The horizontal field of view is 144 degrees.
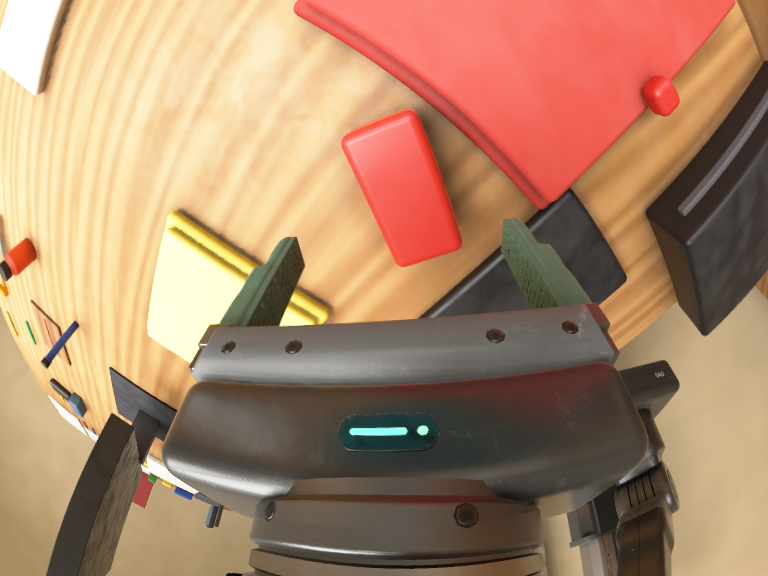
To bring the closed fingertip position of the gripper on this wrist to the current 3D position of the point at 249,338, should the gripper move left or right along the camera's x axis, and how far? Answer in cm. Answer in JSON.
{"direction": "left", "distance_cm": 4.6}

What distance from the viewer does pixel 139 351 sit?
1.468 ft

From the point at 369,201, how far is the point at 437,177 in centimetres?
5.4

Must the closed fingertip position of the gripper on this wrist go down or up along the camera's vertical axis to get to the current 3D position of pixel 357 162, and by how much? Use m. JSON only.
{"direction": "up", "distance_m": 0.064}

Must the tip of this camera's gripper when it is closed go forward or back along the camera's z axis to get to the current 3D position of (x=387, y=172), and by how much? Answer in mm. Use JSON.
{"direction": "forward", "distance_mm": 46}

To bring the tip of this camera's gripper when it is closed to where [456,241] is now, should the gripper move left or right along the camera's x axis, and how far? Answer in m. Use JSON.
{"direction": "right", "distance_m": 0.049}

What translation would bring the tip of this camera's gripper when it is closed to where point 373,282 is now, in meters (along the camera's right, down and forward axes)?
(-0.020, 0.019, 0.165)

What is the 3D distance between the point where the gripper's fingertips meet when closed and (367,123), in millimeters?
115

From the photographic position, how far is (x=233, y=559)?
1673mm

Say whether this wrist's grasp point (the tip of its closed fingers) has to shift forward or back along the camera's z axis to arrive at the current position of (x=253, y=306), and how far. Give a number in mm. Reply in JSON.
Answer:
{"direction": "back", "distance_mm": 48}

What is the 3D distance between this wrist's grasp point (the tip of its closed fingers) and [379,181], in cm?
7.3

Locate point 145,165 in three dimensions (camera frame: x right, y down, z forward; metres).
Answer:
(-0.263, -0.135, 0.246)

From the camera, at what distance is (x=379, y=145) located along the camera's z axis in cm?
19.6

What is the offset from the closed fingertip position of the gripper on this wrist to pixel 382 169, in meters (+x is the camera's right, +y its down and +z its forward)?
(-0.010, -0.059, 0.044)

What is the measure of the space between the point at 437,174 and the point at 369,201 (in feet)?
0.18

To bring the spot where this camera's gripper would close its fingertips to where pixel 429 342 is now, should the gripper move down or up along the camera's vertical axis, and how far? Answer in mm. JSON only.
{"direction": "down", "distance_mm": 38}

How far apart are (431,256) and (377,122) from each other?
0.374 feet

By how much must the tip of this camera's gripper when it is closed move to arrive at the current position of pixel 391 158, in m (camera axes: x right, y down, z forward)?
(-0.003, -0.066, 0.039)

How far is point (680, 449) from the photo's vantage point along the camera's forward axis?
54.9cm

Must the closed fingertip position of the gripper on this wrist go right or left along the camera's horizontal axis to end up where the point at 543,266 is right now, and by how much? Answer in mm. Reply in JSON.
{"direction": "right", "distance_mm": 55}
